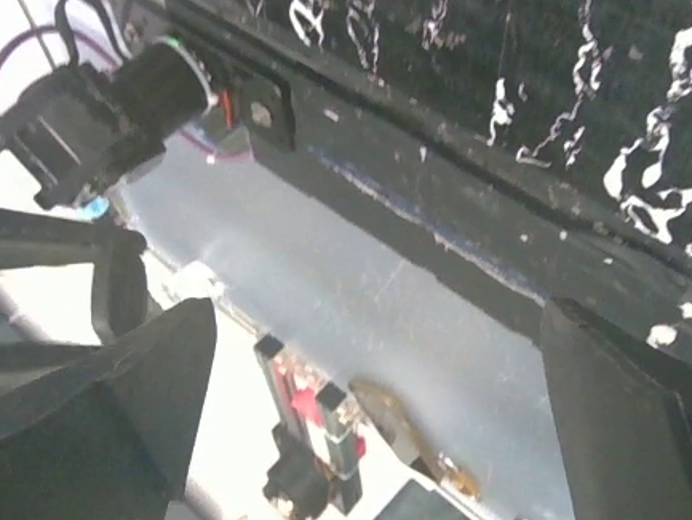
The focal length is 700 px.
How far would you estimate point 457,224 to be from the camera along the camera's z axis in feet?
1.417

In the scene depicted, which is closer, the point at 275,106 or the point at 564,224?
the point at 564,224

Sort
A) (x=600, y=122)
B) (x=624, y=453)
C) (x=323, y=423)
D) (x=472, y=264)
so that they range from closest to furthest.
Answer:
(x=624, y=453), (x=600, y=122), (x=472, y=264), (x=323, y=423)

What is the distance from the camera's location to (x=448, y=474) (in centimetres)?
78.4

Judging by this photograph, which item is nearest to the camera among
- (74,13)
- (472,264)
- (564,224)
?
(564,224)

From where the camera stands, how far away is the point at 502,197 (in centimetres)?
38.4

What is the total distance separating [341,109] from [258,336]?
579mm

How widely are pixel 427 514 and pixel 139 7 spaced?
0.765 meters

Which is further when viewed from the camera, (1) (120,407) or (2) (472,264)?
(2) (472,264)

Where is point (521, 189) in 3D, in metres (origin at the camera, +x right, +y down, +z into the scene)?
(0.095, -0.038, 0.367)

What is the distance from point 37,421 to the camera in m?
0.083

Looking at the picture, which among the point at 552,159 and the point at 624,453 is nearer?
the point at 624,453

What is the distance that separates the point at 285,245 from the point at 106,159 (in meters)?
0.243

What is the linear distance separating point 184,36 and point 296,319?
376mm

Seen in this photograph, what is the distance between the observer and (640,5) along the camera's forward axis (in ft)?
0.799

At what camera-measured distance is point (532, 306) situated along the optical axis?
0.431 metres

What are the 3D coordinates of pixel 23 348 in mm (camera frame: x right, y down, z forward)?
(-78, 21, 174)

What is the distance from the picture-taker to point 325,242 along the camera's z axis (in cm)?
59.1

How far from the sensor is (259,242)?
27.96 inches

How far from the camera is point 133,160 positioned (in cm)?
46.4

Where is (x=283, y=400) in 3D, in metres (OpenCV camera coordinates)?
(-0.088, 0.202, 1.021)

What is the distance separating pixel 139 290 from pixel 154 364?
78mm

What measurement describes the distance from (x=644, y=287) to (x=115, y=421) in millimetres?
315
